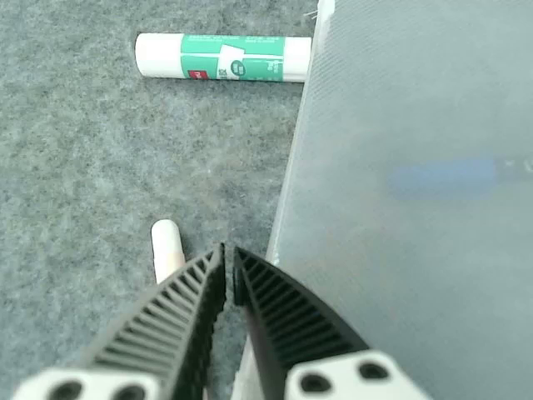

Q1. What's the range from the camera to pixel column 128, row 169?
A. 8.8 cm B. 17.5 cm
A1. B

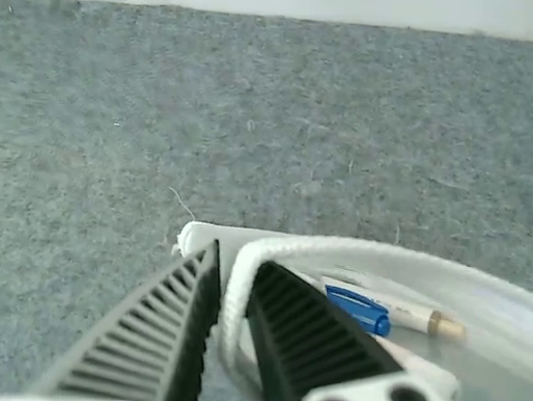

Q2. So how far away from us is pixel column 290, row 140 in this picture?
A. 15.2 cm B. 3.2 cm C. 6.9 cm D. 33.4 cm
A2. D

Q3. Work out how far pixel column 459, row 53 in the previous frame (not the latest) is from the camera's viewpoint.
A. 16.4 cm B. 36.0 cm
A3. A

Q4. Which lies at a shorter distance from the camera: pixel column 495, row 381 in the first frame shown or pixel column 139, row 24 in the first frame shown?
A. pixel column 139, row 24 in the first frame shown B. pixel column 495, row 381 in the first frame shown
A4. B

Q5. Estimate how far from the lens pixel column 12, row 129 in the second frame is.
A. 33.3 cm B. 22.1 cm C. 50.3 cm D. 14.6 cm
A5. A

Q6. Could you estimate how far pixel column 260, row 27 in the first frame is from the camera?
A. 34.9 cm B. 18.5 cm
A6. B

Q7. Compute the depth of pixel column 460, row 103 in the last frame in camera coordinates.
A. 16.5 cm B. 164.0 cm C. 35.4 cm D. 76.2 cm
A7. C

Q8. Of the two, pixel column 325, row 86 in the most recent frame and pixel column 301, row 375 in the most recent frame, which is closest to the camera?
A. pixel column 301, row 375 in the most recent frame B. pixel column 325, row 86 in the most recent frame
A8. A

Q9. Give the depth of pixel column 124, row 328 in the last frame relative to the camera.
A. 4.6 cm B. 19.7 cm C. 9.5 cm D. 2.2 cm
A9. C

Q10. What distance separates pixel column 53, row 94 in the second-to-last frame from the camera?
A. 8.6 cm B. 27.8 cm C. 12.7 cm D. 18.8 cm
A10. D

